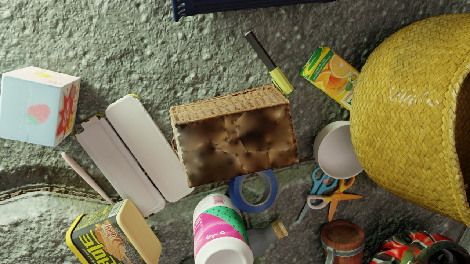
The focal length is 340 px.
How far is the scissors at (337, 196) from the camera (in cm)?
66.1
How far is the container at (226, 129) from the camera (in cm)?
54.8
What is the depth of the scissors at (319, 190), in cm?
66.0
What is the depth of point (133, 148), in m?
0.576
